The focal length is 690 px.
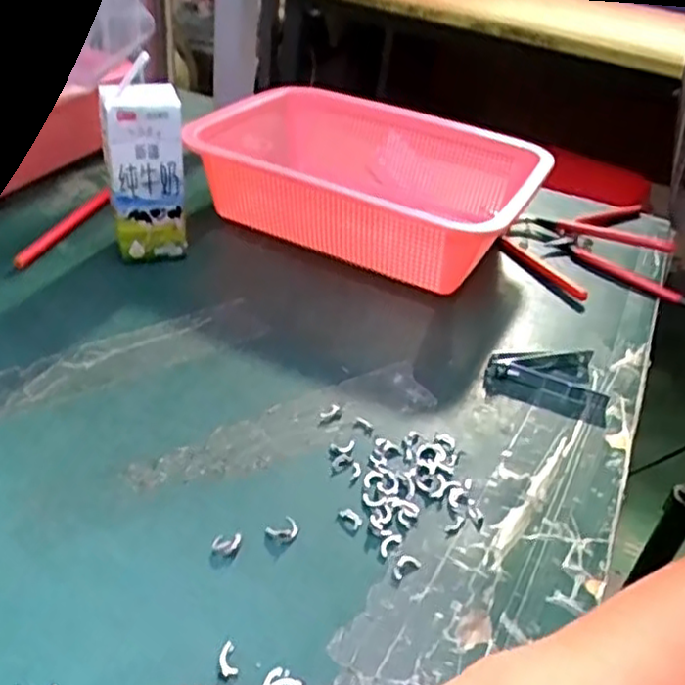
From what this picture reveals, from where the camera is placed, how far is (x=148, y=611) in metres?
0.295

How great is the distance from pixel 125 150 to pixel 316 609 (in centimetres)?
31.5

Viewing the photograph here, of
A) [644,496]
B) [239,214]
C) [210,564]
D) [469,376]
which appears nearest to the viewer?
[210,564]

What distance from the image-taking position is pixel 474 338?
0.493 meters

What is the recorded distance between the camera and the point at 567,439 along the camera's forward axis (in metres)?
0.407

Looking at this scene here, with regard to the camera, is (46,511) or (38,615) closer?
(38,615)

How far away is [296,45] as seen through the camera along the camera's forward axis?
1625 mm

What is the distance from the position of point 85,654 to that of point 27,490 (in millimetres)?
97

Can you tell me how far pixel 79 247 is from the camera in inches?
20.53

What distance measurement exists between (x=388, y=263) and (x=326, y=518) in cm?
22.7

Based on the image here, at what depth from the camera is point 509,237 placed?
24.08 inches

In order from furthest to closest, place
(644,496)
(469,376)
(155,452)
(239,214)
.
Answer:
(644,496), (239,214), (469,376), (155,452)

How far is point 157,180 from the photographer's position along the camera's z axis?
0.477 m

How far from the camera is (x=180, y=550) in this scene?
1.052 ft

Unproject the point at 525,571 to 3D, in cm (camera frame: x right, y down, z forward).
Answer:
(8.7, 10.9, 33.0)

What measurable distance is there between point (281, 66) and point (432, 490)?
5.170 feet

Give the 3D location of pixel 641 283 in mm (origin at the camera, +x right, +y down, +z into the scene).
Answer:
(238, -47, 552)

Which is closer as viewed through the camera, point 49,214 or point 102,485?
point 102,485

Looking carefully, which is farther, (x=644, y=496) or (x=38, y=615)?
(x=644, y=496)

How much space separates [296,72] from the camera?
5.684ft

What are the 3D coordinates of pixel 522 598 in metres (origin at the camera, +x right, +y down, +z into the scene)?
(0.082, 0.117, 0.318)

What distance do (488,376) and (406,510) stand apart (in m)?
0.128

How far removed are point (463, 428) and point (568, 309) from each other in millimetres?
168
